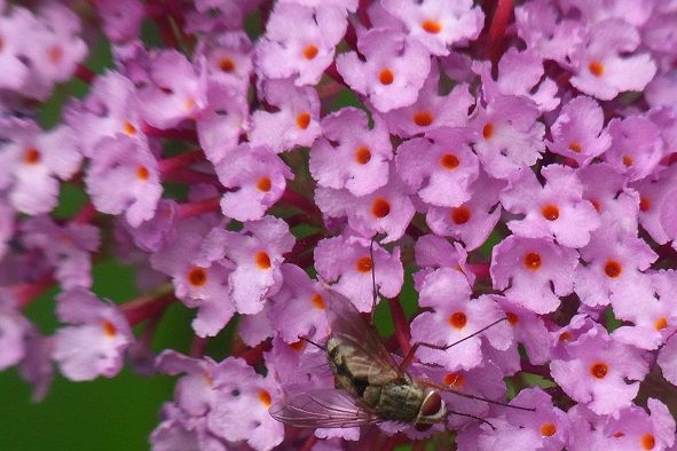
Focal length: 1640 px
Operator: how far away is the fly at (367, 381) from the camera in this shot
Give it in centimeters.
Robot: From the lens, the fly at (367, 381) is about 11.8 centimeters away.
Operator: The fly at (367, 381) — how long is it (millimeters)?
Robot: Measured end to end, the fly at (367, 381) is approximately 17 millimeters.
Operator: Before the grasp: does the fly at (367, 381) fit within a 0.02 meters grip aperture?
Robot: yes
